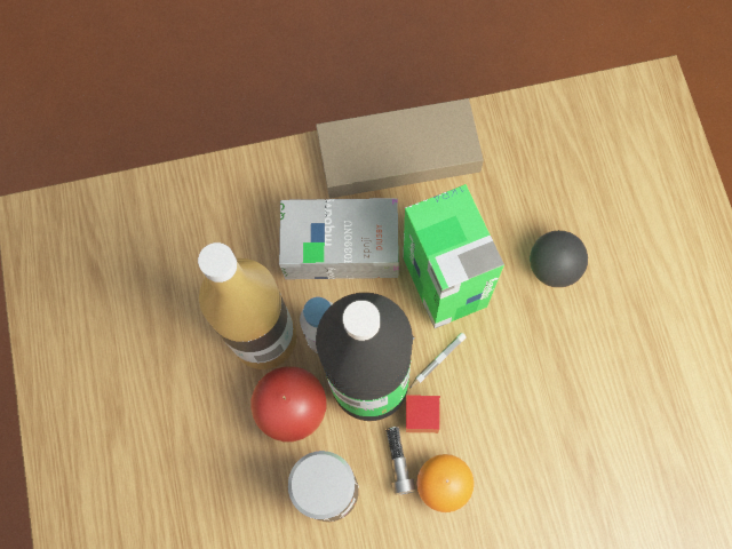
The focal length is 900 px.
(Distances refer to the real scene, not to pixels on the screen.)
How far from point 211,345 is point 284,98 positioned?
1.087 metres

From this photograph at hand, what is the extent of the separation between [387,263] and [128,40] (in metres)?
1.319

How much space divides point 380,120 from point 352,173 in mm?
76

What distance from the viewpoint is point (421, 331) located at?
105.6 cm

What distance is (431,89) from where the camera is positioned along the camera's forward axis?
203.2 centimetres

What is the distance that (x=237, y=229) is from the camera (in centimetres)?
109.8

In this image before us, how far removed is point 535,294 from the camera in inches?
41.92

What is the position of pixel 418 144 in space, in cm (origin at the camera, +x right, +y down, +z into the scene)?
(6.2, -15.6, 108.4)

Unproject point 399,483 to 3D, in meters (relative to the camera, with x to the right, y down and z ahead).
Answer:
(0.037, 0.227, 0.984)

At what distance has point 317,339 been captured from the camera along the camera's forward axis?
0.815 metres

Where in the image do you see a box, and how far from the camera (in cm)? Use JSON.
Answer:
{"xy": [339, 238], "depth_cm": 102.5}

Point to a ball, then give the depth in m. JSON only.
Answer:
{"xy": [558, 259], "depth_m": 1.009}

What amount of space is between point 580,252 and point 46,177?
1.371m

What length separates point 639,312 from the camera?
1.055 m

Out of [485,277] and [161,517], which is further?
[161,517]

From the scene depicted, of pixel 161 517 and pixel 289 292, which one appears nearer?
pixel 161 517

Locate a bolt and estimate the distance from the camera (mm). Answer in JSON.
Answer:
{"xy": [399, 463], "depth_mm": 993}

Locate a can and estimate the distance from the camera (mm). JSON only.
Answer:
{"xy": [323, 486], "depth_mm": 889}

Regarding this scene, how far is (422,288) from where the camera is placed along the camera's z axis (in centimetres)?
102.1

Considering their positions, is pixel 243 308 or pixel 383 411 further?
pixel 383 411

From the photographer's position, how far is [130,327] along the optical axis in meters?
1.067
